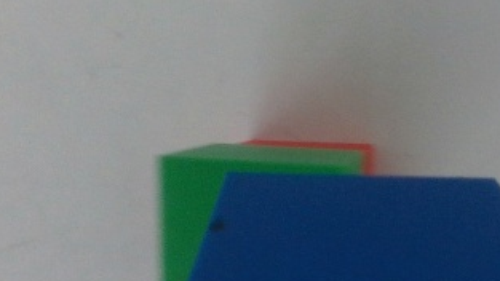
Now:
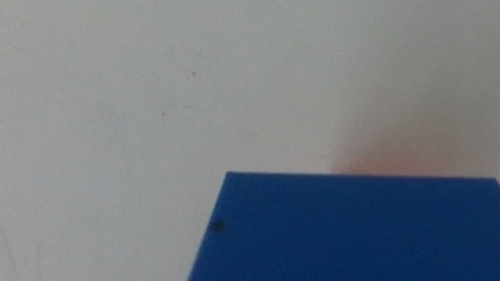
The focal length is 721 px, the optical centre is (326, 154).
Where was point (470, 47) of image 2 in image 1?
[390, 3]
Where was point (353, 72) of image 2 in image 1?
[276, 32]
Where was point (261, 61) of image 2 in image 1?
[184, 23]
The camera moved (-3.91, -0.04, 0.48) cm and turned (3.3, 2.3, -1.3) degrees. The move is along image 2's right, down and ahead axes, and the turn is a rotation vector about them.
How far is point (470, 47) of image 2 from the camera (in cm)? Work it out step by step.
Match in image 1: (390, 3)
Lens distortion: small
Without the rotation = (390, 3) rotated by (-3.3, -2.3, 1.3) degrees = (363, 47)
Disparity in x = 363 - 470 = -107 px
Pixels from centre = 363 - 326 = 37 px
Depth = (focal length · move right - pixels from centre · move ahead) / disparity = (721 · (-3.91) - 37 · 0.48) / (-107) = (-2819.11 - 17.76) / (-107) = -2836.87 / (-107) = 26.5 cm
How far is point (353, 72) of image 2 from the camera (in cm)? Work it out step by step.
Match in image 1: (276, 32)
Lens distortion: small
Without the rotation = (276, 32) rotated by (-3.3, -2.3, 1.3) degrees = (250, 73)
Disparity in x = 250 - 353 = -103 px
Pixels from centre = 250 - 326 = -76 px
Depth = (focal length · move right - pixels from centre · move ahead) / disparity = (721 · (-3.91) - (-76) · 0.48) / (-103) = (-2819.11 - (-36.48)) / (-103) = -2782.63 / (-103) = 27.0 cm
